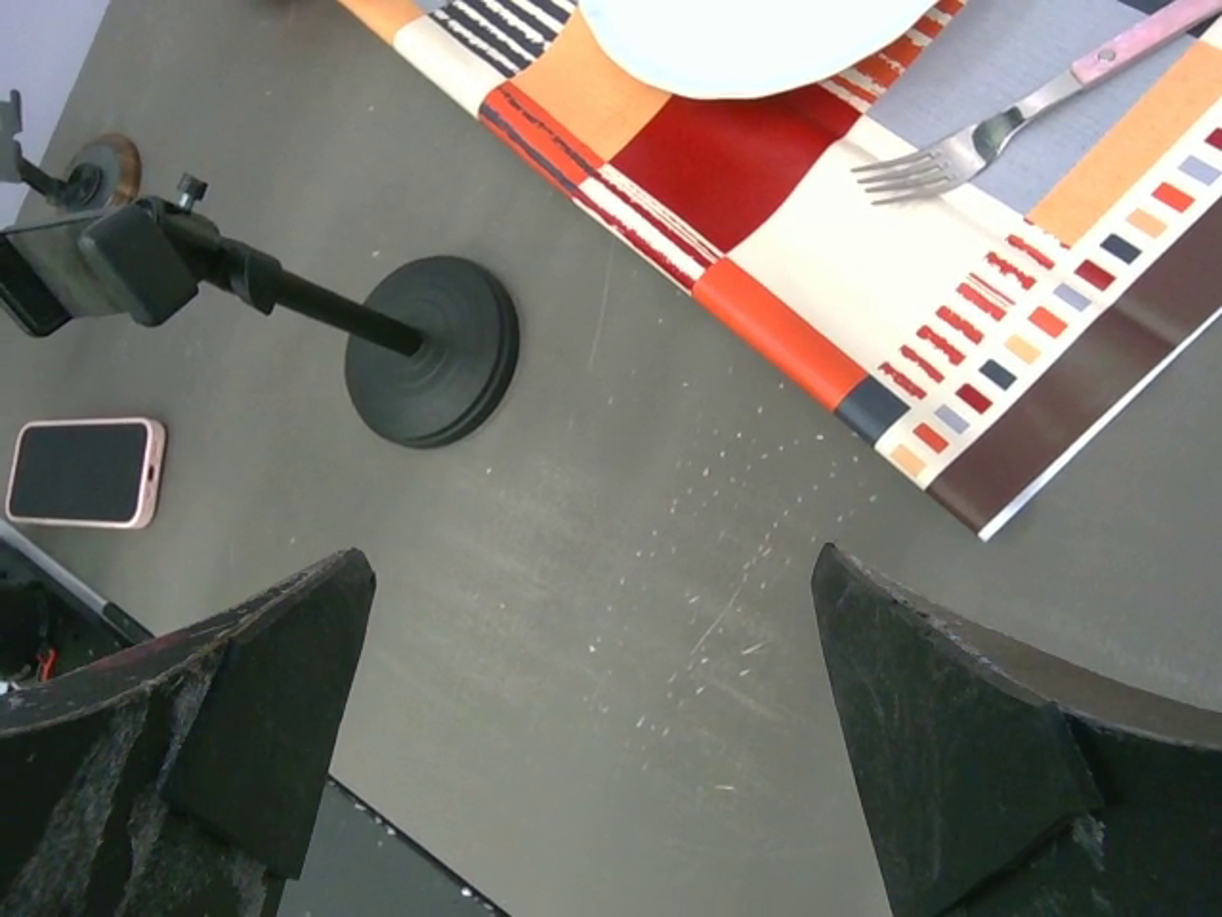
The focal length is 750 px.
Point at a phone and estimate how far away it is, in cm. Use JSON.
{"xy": [83, 472], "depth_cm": 52.6}
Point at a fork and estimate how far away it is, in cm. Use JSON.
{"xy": [927, 172], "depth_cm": 34.1}
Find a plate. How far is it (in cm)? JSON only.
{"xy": [697, 48], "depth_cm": 37.1}
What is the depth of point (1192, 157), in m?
0.302
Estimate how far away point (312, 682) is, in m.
0.119
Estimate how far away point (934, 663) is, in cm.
9.7
